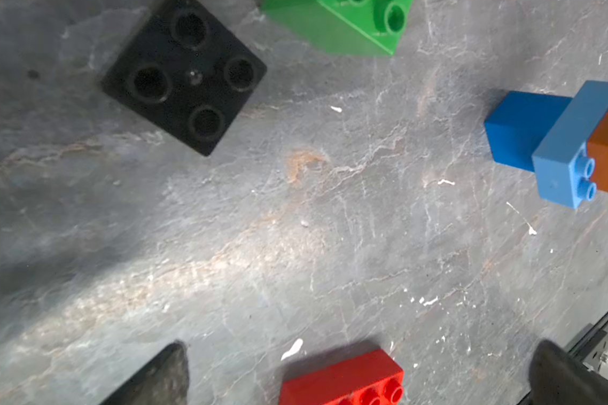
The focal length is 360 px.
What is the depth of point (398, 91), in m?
0.172
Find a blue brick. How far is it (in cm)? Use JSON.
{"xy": [564, 167], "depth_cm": 17.6}
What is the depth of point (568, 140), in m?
0.182
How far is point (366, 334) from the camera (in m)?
0.195
